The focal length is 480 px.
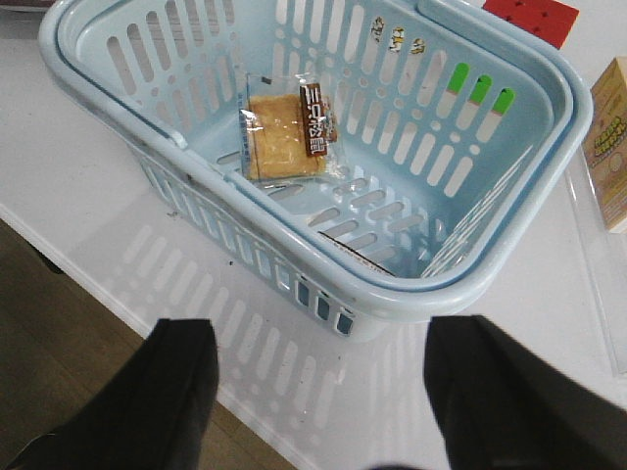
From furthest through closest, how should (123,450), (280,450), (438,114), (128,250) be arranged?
1. (128,250)
2. (438,114)
3. (280,450)
4. (123,450)

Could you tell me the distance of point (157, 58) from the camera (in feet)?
1.264

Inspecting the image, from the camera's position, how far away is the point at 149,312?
1.345 feet

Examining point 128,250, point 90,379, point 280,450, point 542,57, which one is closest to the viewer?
point 542,57

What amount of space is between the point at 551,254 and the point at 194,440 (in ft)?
1.461

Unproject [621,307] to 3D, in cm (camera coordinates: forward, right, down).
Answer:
(44.0, 28.1, 7.6)

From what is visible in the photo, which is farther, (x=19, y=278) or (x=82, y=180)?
(x=19, y=278)

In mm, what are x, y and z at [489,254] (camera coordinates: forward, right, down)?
(244, 90, 15)

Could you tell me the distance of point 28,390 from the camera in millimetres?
1095

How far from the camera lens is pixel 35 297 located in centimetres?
119.9

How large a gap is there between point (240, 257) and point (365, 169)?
0.533 ft

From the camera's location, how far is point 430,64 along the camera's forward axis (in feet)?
1.232

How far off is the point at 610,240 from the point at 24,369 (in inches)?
46.81

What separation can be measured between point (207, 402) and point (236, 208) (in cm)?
15.4

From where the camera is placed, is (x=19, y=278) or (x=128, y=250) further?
(x=19, y=278)

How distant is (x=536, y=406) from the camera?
81 millimetres

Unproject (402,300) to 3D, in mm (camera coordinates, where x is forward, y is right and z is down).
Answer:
(228, 43, 36)

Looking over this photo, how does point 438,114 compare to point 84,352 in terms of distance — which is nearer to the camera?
point 438,114

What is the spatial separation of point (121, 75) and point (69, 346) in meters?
0.971

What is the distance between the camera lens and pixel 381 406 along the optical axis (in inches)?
15.17

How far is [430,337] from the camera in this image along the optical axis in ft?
0.374

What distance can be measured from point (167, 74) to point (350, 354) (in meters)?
0.279

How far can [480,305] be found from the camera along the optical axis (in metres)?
0.432
